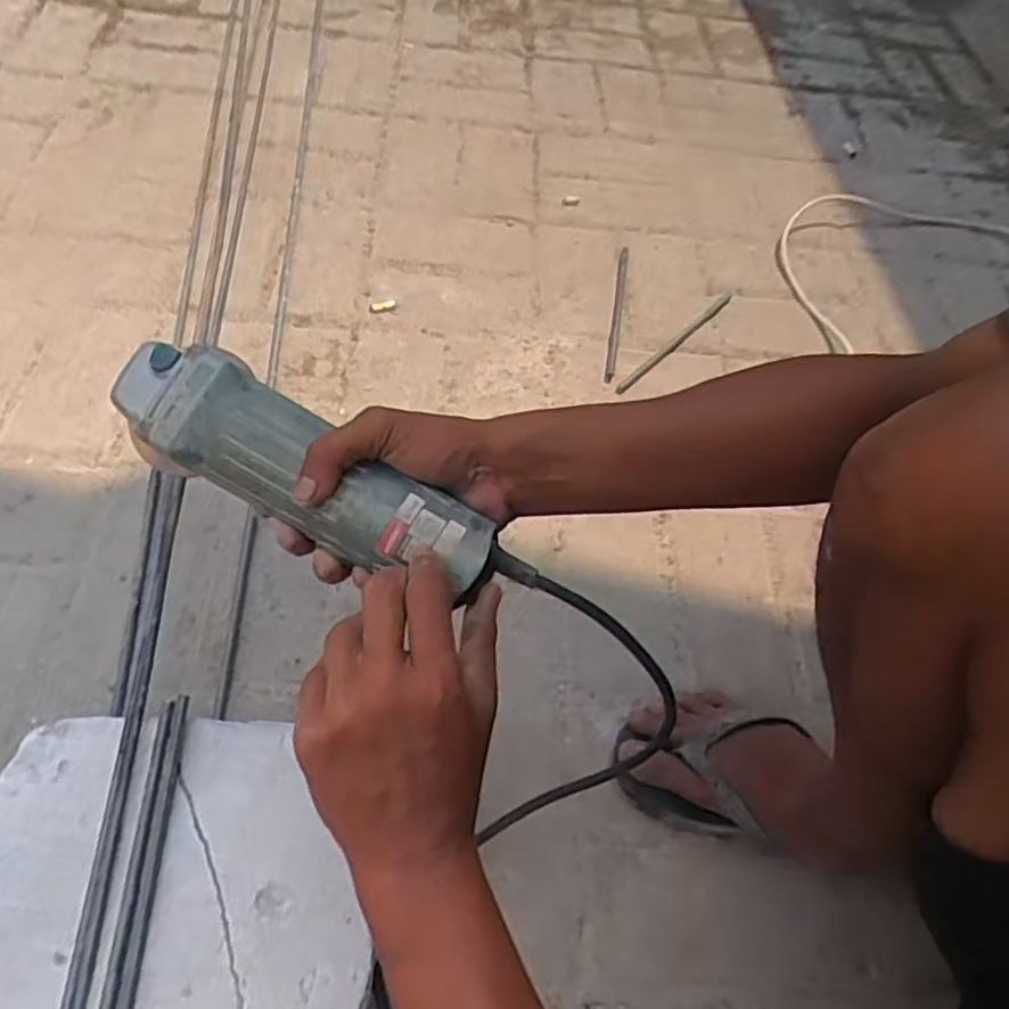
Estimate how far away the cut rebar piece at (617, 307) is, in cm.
89.2
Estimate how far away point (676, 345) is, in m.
0.875
